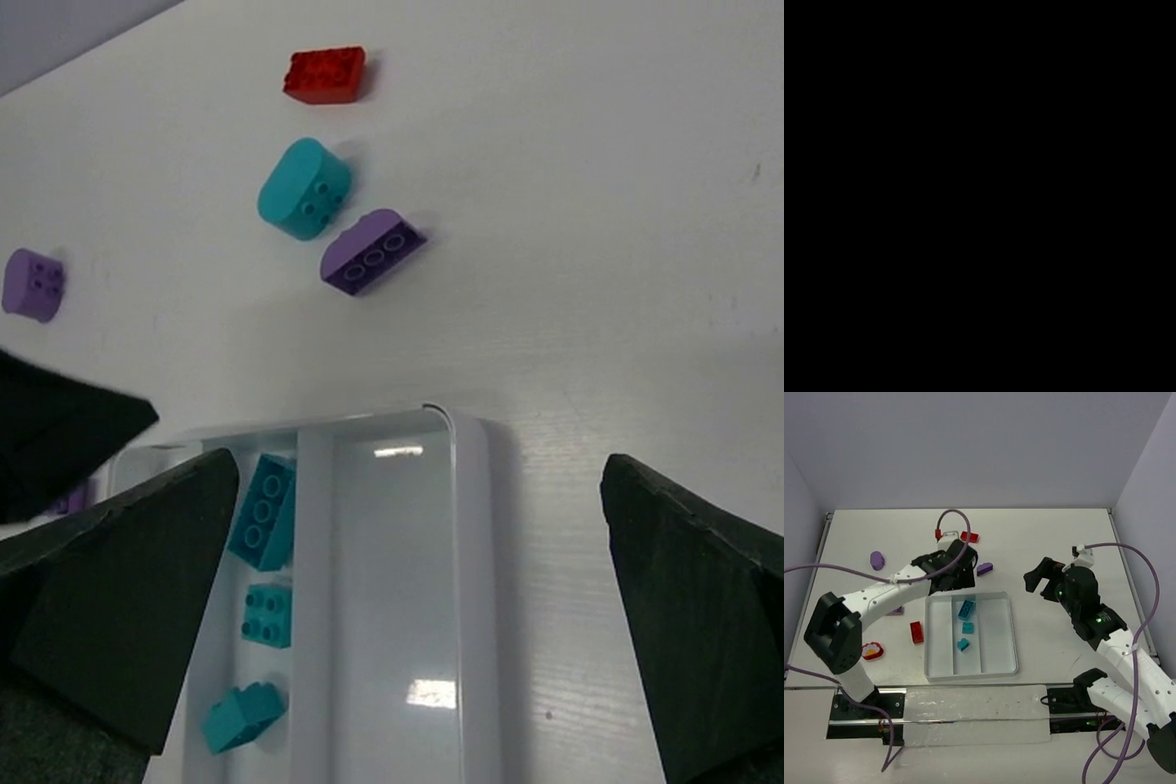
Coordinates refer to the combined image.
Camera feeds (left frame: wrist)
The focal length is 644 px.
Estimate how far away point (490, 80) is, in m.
0.403
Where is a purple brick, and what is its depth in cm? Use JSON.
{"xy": [373, 252], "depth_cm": 38.8}
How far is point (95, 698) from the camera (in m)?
0.090
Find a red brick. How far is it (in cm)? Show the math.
Pixel: (325, 73)
Endpoints: (324, 49), (324, 103)
Apparent size = 103 - 49 = 54 px
Actual size ≈ 3.7 cm
Depth = focal length · actual size / apparent size = 644 · 3.7 / 54 = 44.1 cm
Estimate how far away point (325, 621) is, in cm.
37.1
